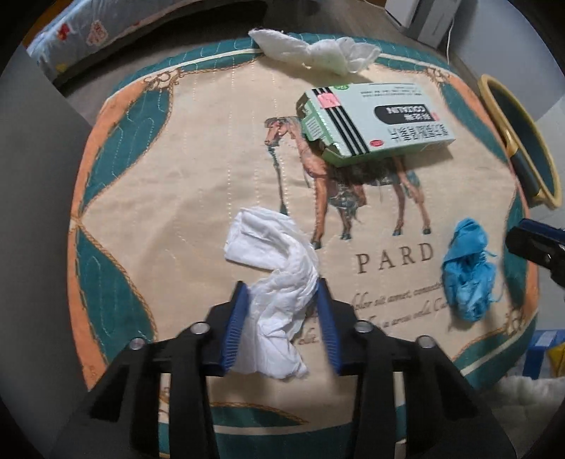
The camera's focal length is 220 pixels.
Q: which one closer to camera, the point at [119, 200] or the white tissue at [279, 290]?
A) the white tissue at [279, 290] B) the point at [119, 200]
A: A
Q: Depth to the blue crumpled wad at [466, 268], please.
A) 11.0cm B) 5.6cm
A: A
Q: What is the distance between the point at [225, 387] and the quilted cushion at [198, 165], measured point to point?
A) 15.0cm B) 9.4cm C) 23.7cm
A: A
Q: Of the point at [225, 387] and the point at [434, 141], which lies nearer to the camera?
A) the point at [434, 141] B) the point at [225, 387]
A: B
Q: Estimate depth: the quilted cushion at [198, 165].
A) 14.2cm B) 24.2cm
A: A
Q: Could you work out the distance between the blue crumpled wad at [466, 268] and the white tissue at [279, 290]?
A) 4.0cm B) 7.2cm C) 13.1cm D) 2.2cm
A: C
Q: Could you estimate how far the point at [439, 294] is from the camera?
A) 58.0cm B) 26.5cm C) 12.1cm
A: C
